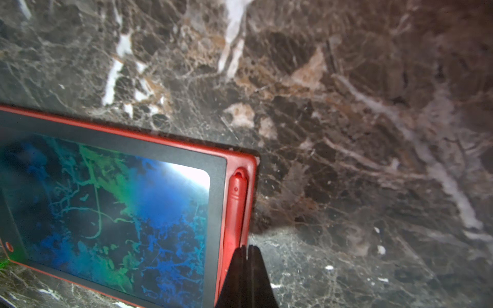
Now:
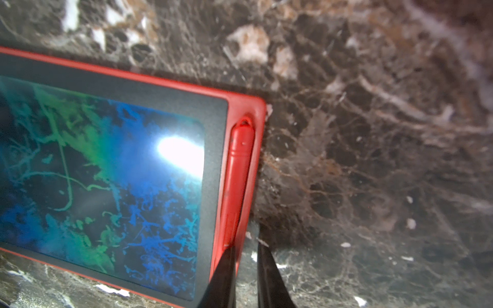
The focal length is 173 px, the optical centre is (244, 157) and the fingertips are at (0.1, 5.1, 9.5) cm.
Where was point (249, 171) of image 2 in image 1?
[245, 210]
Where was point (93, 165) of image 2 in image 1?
[120, 203]
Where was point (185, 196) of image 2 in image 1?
[193, 228]
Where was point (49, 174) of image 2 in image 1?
[84, 209]
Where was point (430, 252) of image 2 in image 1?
[401, 274]
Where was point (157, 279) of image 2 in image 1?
[169, 298]
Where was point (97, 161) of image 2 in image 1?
[124, 199]
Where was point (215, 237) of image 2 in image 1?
[219, 262]
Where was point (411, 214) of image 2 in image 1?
[380, 241]
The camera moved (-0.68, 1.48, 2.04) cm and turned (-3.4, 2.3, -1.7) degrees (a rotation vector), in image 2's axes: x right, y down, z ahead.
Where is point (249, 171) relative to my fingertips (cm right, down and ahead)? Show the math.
Same point in image 1: (245, 210)
Lens distortion: small, but non-square pixels can throw off triangulation
Depth ~ 7.9 cm
Right of the camera = (x - centre x) * depth / focal length = (249 - 244) * 7.9 / 173 = 0.2 cm
Down from the camera = (y - centre y) * depth / focal length = (171 - 157) * 7.9 / 173 = 0.6 cm
Offset = (right, down, depth) - fingertips = (0.2, 0.6, 7.9) - (0.1, 5.1, 9.5) = (0.1, -4.5, -1.6) cm
Would closing now pinch that exact spot? no
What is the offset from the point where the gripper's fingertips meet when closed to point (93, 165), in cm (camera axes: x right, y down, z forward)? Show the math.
Same point in image 1: (120, 203)
Lens distortion: small, but non-square pixels can throw off triangulation
Depth ~ 9.3 cm
Right of the camera = (x - centre x) * depth / focal length = (93 - 244) * 9.3 / 173 = -8.1 cm
Down from the camera = (y - centre y) * depth / focal length = (165 - 157) * 9.3 / 173 = 0.4 cm
Offset = (right, down, depth) - fingertips = (-8.1, 0.4, 9.3) - (0.1, 5.1, 9.5) = (-8.2, -4.7, -0.2) cm
Would closing now pinch that exact spot? no
